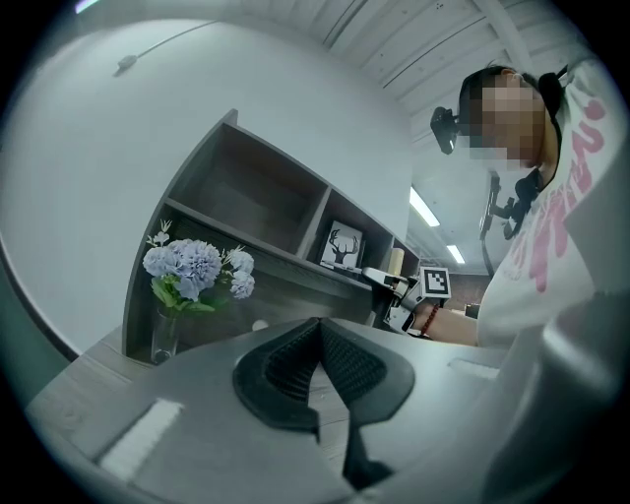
hey which is further back, the surface at x=331, y=212 or the surface at x=220, y=207
Tell me briefly. Answer: It would be the surface at x=331, y=212.
At what distance from the camera does the surface at x=287, y=160 appear? Tell me briefly. Answer: I'd say 32.8 centimeters.
How far does the surface at x=325, y=136 lie from the point of view of this shot? Tell me briefly. Answer: I'd say 57.2 centimeters.
Depth to the surface at x=340, y=360, please. Tell me briefly. Answer: Approximately 7.9 centimeters.
Who's farther from the camera here, the surface at x=389, y=226 or the surface at x=433, y=243? Tell me briefly. Answer: The surface at x=433, y=243 is more distant.
